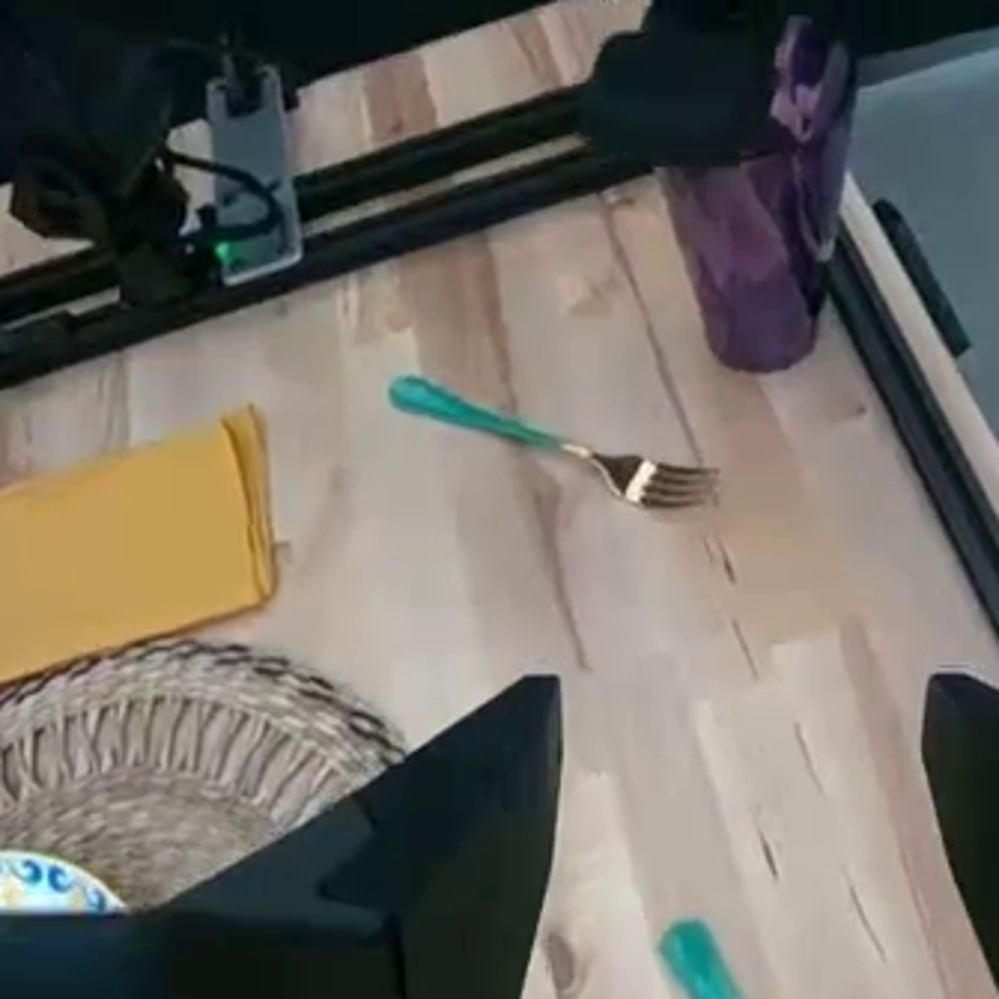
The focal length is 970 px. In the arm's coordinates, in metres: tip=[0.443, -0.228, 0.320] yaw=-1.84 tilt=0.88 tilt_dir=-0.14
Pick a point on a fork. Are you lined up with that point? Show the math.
Fork: pixel (660, 487)
Spot straight below the gripper: (792, 974)
Offset right in the picture ≈ -0.051 m
Offset up in the picture ≈ 0.227 m
Picture right, in the arm's axes = (cos(yaw), sin(yaw)) = (cos(-1.84), sin(-1.84)) = (-0.266, -0.964)
Picture up, in the arm's axes = (-sin(yaw), cos(yaw)) = (0.964, -0.266)
Move = offset right · picture right + offset up · picture up = -0.051 · (-0.266, -0.964) + 0.227 · (0.964, -0.266) = (0.232, -0.011) m
New position = tip + move = (0.443, -0.228) + (0.232, -0.011) = (0.675, -0.239) m
Length of the move = √(0.232² + (-0.011)²) = 0.232 m
Lined up (within 0.02 m)? 0.232 ≥ 0.02, so no
